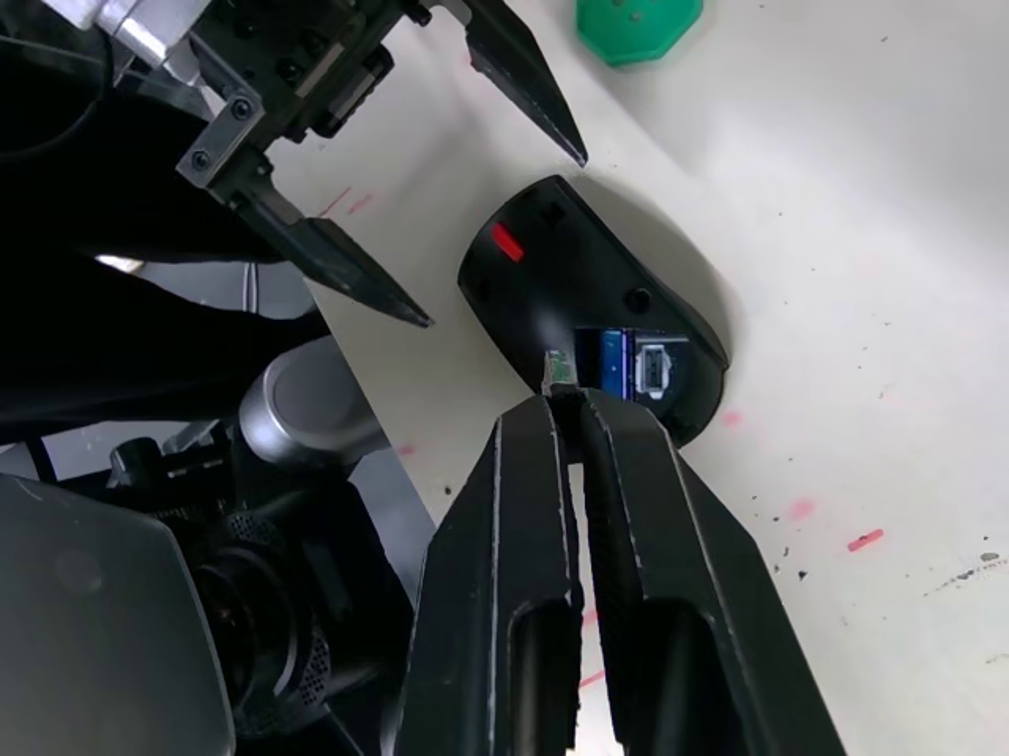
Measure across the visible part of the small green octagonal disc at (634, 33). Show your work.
Physical size ~ 3.9 cm
Edges: (579, 33), (685, 33)
Size in the image = 685 - 579 = 106 px
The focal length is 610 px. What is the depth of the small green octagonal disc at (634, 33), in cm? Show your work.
Distance from the camera = focal length * physical size / size in the image = 610 * 3.9 / 106 = 22.4 cm
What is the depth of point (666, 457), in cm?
7.4
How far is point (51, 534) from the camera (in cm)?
23.8
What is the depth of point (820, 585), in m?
0.19
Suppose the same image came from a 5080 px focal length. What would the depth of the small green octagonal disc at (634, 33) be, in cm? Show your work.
Distance from the camera = focal length * physical size / size in the image = 5080 * 3.9 / 106 = 186.9 cm
